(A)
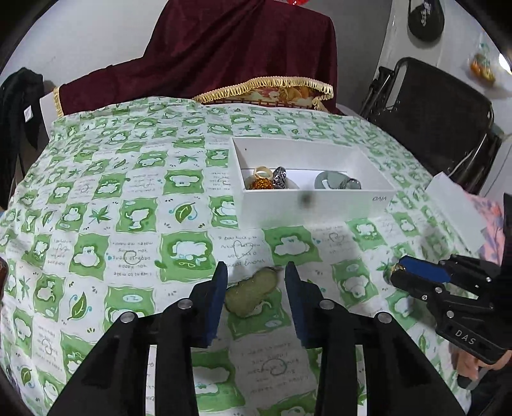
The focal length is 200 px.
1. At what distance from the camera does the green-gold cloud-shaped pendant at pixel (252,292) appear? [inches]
4.9 in
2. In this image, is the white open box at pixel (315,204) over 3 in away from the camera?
yes
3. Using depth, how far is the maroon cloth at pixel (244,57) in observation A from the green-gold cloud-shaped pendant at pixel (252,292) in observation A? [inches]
18.0 in
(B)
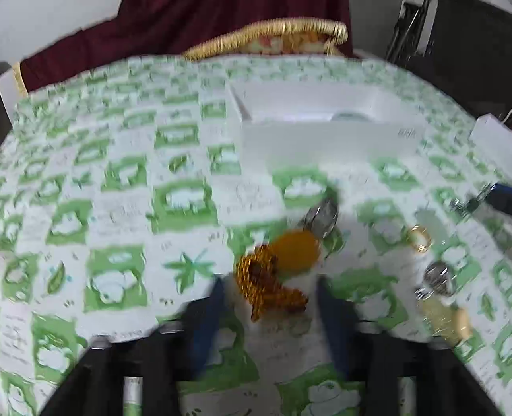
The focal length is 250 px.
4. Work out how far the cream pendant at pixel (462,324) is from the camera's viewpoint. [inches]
3.8 in
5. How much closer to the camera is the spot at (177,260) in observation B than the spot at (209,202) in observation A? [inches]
2.2 in
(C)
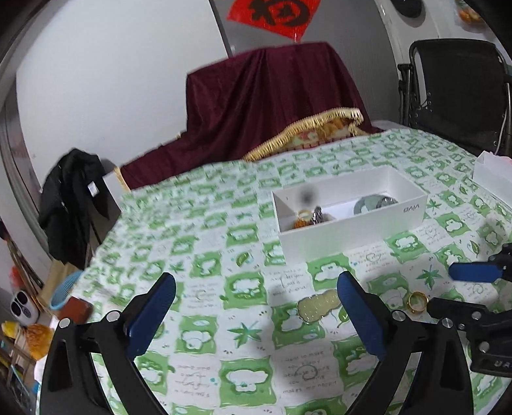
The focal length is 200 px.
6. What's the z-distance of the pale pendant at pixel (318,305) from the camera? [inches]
6.2 in
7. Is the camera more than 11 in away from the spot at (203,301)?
no
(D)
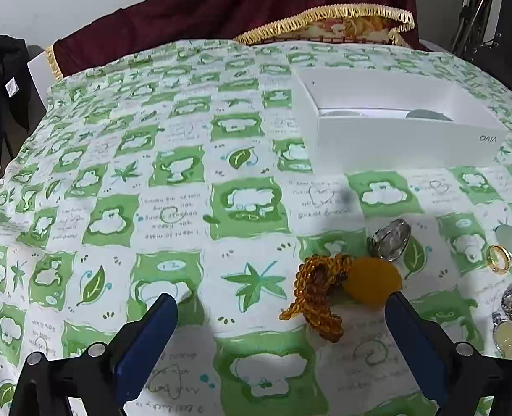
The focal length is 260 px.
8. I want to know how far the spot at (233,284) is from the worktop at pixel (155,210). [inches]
2.9 in
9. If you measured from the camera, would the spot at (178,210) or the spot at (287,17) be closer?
the spot at (178,210)
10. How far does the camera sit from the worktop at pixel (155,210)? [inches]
6.2 in
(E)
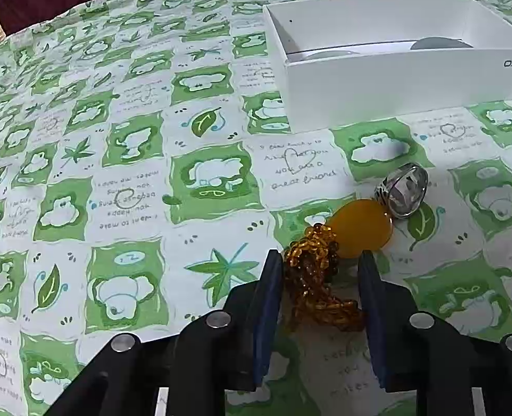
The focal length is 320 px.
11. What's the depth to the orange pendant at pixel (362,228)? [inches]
4.9 in
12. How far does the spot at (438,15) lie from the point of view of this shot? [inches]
7.8 in
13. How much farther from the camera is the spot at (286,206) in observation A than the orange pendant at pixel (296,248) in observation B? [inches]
1.3 in
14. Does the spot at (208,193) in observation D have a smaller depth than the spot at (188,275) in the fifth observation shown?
no
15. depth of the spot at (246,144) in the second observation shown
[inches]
6.6 in
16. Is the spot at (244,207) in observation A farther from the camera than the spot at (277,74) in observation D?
no
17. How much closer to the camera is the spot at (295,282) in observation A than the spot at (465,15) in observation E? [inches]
4.0 in
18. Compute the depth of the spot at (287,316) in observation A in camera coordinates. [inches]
5.0 in
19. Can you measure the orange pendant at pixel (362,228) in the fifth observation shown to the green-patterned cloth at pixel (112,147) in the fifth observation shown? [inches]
6.2 in
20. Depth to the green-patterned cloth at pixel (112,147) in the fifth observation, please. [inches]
7.4 in
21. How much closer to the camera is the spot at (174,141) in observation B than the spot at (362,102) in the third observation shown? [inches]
9.2 in
